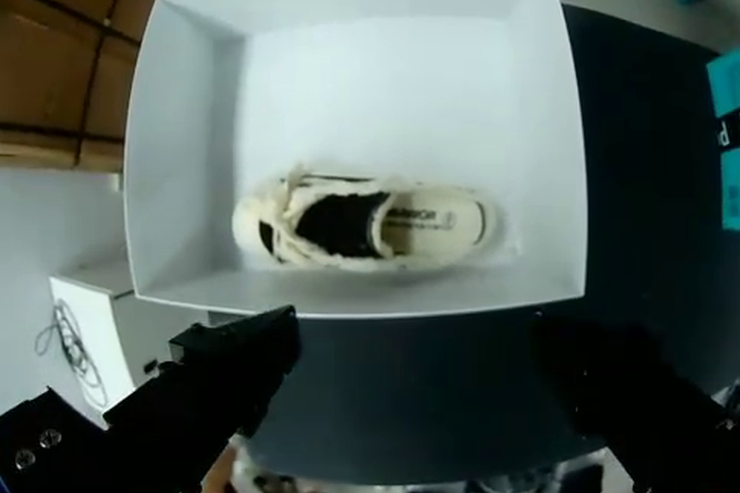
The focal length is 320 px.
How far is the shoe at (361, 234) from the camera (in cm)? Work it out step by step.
True size ≈ 7.3 cm
Opposite edges: (358, 271), (367, 179)
Size in pixels = sqrt((367 - 358)^2 + (271 - 179)^2) = 92 px
Distance = focal length * true size / size in pixels = 320 * 7.3 / 92 = 25.4 cm
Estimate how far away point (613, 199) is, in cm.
34.7
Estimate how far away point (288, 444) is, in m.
0.346
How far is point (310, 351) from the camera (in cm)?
34.3
